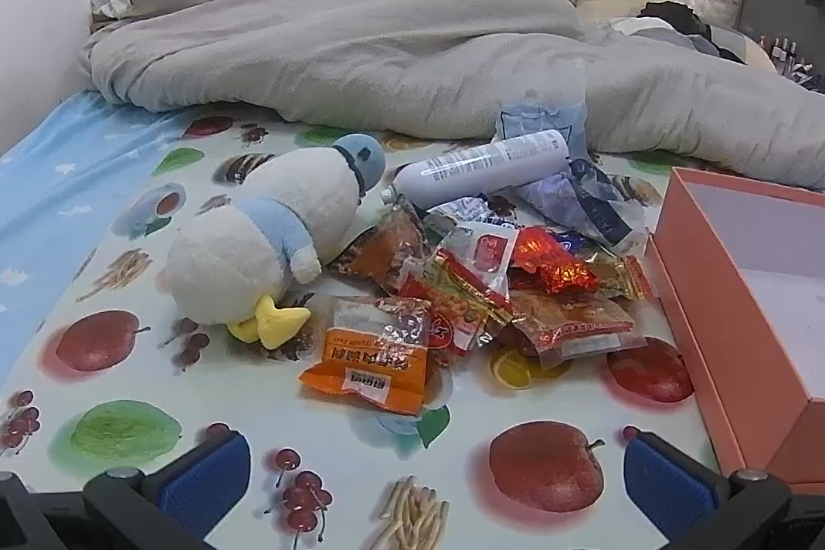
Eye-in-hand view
Along the horizontal axis of the image, is the plush duck left or right of the orange snack packet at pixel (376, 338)?
Left
I'm curious, is the orange snack packet narrower than 2 inches? Reply YES or NO.
NO
